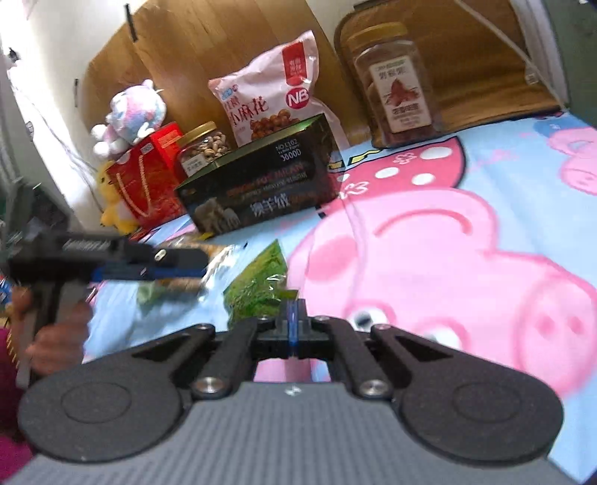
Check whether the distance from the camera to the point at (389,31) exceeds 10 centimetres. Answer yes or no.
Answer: Yes.
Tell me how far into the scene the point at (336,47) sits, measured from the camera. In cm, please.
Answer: 41.8
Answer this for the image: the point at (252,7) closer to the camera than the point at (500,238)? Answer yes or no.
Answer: No.
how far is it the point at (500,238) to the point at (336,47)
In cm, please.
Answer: 44.9
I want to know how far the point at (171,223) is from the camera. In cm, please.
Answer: 57.1
